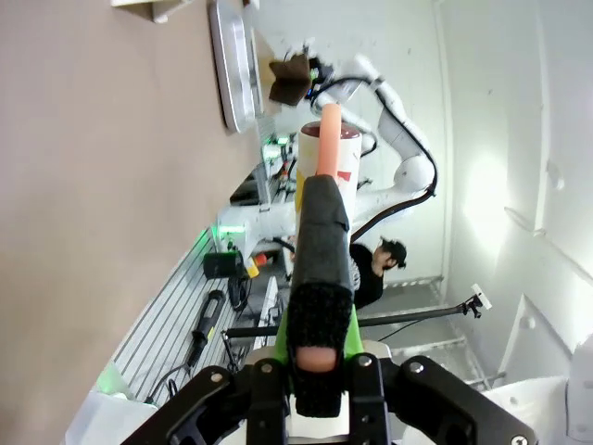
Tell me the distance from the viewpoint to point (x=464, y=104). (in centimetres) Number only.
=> 337.6
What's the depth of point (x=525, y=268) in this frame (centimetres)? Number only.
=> 251.9
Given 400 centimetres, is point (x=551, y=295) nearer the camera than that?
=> yep
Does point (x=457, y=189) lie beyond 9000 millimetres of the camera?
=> nope
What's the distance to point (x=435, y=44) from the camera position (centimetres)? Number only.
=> 366.7
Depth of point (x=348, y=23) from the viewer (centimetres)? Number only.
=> 372.4
